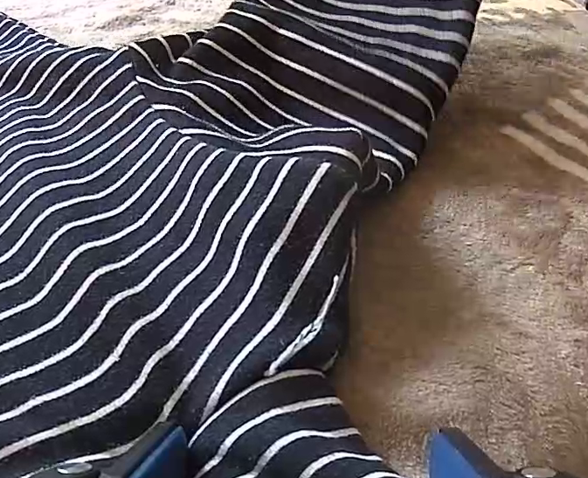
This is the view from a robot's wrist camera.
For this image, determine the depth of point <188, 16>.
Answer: around 36.8 cm
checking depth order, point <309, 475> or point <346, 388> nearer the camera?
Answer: point <309, 475>
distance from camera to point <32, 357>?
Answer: around 15.8 cm
